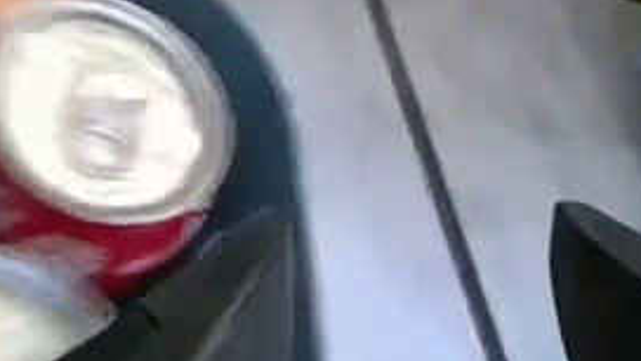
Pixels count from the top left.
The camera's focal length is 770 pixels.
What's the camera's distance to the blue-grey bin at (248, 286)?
0.082 meters.

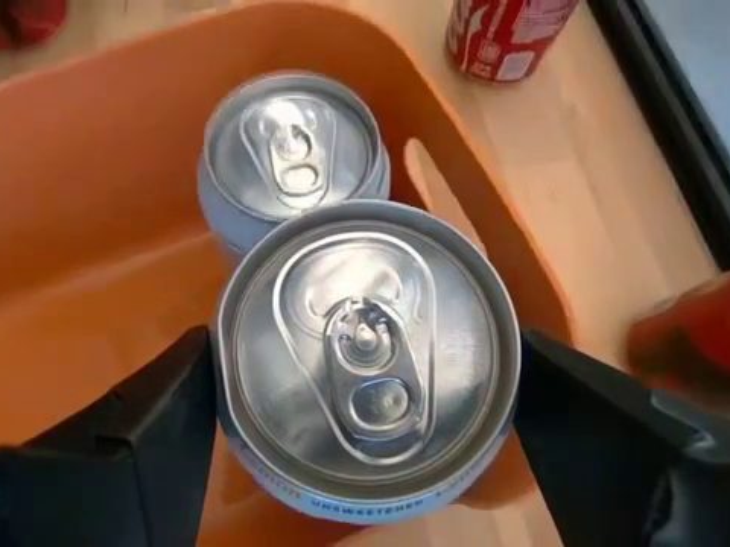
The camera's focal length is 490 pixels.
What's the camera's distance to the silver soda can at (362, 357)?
0.090 meters.

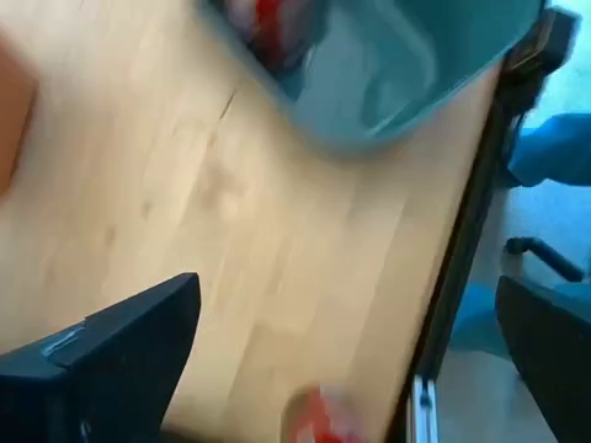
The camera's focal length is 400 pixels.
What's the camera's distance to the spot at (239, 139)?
0.370 meters.

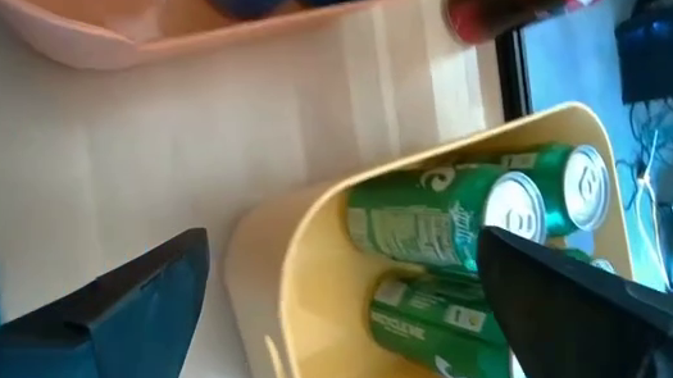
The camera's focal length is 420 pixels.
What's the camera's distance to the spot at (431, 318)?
0.269 meters.

